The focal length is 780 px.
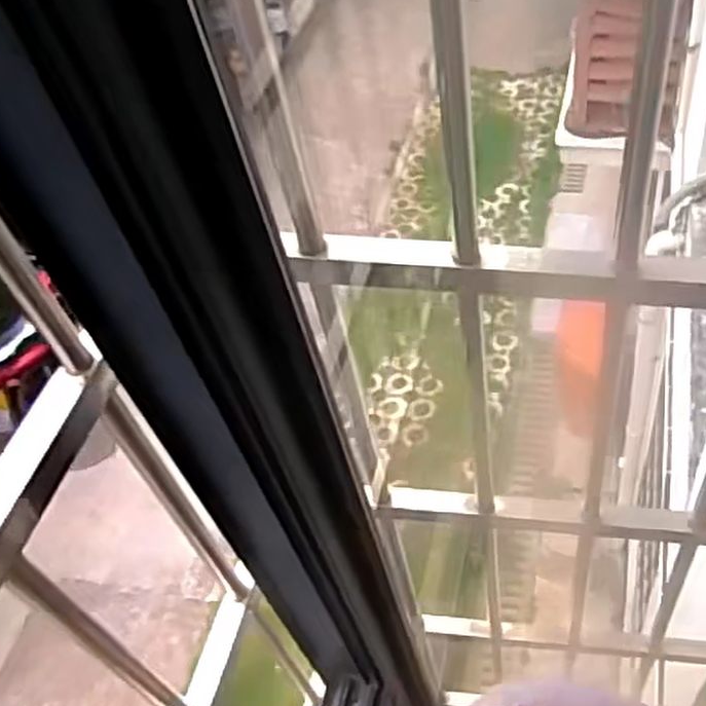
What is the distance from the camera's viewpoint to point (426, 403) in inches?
48.01

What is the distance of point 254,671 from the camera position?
164.3 cm

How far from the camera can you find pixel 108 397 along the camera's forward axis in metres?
0.552

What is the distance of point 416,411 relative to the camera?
121.0 cm

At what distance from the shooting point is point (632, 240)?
50.2cm

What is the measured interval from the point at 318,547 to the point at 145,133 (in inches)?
14.86

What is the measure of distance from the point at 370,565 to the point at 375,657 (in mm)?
181

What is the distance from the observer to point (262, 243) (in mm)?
429

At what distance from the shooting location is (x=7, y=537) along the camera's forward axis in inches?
18.39

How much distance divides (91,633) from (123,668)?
0.231 ft

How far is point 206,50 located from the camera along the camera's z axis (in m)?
0.364

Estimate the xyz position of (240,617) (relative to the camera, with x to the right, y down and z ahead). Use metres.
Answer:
(-0.103, 0.258, 0.771)

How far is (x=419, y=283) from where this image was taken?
1212 millimetres

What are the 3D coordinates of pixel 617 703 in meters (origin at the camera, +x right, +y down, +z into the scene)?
(0.146, 0.195, 0.396)

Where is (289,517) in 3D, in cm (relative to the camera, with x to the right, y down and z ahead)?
(-4.3, 12.5, 59.7)
